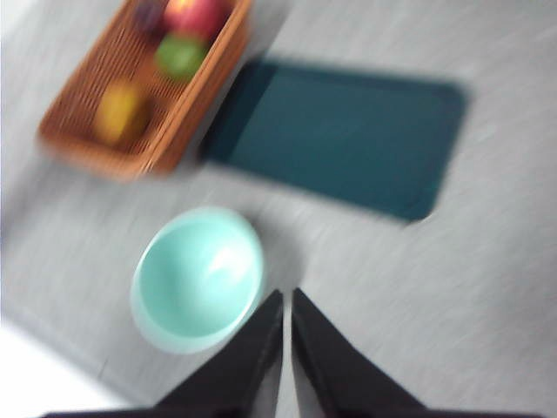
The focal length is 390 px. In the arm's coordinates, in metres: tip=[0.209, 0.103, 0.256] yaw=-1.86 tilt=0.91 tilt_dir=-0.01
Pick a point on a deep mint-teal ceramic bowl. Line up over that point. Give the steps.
Deep mint-teal ceramic bowl: pixel (197, 279)
Going straight down, the gripper lands at: (380, 375)
Error right in the image ~ -0.170 m
Error up in the image ~ 0.092 m
Image right, in the arm's axes = (cos(yaw), sin(yaw)) = (cos(-1.86), sin(-1.86)) = (-0.285, -0.958)
Image up, in the arm's axes = (-sin(yaw), cos(yaw)) = (0.958, -0.285)
Move = error right * image right + error up * image up = -0.170 * (-0.285, -0.958) + 0.092 * (0.958, -0.285) = (0.137, 0.137) m
Target = tip + move = (0.209, 0.103) + (0.137, 0.137) = (0.346, 0.240) m
Length of the move = sqrt(0.137**2 + 0.137**2) = 0.194 m
Lined up to begin with (within 0.02 m)? 0.194 >= 0.02, so no
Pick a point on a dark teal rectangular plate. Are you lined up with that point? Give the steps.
Dark teal rectangular plate: pixel (364, 139)
Going straight down, the gripper lands at: (380, 375)
Error right in the image ~ 0.010 m (measured in the arm's xy plane; from this camera angle, the point appears left of the landing spot)
Error up in the image ~ 0.223 m
Image right, in the arm's axes = (cos(yaw), sin(yaw)) = (cos(-1.86), sin(-1.86)) = (-0.285, -0.958)
Image up, in the arm's axes = (-sin(yaw), cos(yaw)) = (0.958, -0.285)
Move = error right * image right + error up * image up = 0.010 * (-0.285, -0.958) + 0.223 * (0.958, -0.285) = (0.211, -0.073) m
Target = tip + move = (0.209, 0.103) + (0.211, -0.073) = (0.420, 0.030) m
Length of the move = sqrt(0.211**2 + (-0.073)**2) = 0.223 m
Lined up (within 0.02 m)? 0.223 >= 0.02, so no
